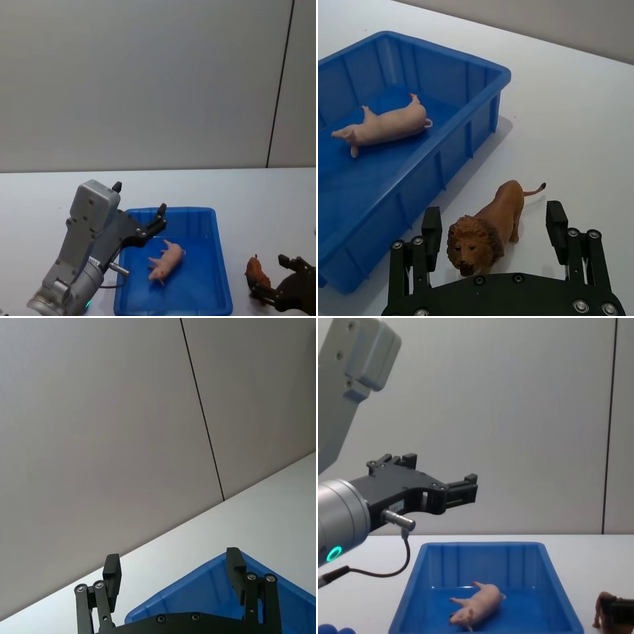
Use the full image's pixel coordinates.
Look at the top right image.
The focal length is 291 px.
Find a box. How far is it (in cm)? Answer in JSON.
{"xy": [494, 76], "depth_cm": 29.2}
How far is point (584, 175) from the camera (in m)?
0.283
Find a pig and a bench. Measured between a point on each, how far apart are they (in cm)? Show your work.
Pig: pixel (392, 125), depth: about 28.2 cm
Bench: pixel (619, 132), depth: about 33.4 cm
Offset in the image plane: about 24.6 cm
Depth offset = 33.4 - 28.2 = 5.2 cm
Straight-line distance = sqrt(offset in the image plane^2 + depth offset^2) = sqrt(24.6^2 + 5.2^2) = 25.1 cm
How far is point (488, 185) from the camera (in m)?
0.270
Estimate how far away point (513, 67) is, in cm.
42.7
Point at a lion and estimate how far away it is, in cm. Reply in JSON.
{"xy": [487, 230], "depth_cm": 16.5}
